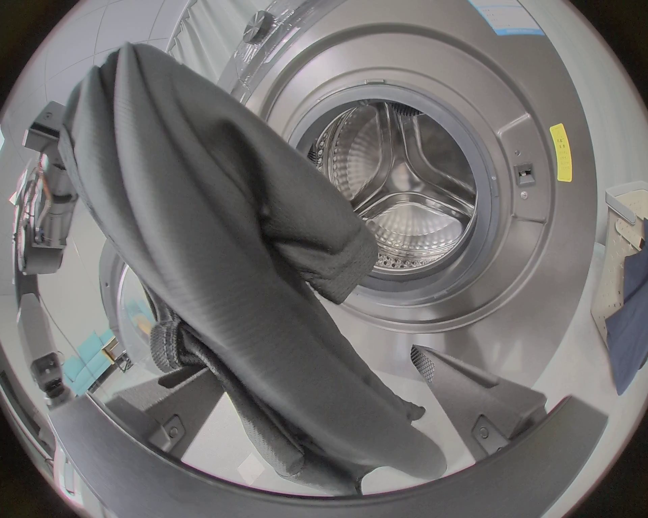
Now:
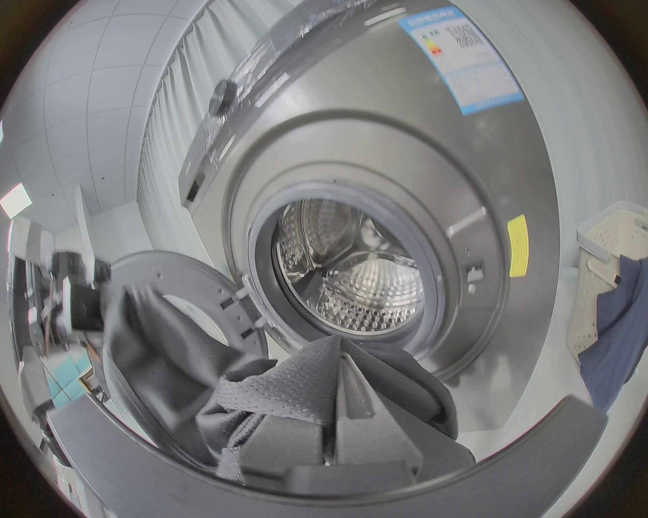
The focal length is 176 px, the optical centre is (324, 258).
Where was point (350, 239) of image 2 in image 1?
[380, 184]
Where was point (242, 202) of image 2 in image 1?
[276, 124]
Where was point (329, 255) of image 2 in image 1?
[358, 200]
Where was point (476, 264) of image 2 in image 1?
[526, 168]
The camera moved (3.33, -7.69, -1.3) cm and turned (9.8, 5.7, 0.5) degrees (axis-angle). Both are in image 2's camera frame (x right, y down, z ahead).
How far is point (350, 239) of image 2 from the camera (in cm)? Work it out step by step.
Match in image 1: (380, 184)
Lens distortion: too large to triangulate
Depth by eye ≈ 52.1 cm
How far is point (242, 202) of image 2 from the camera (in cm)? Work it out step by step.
Match in image 1: (276, 124)
Lens distortion: too large to triangulate
Depth by eye ≈ 26.8 cm
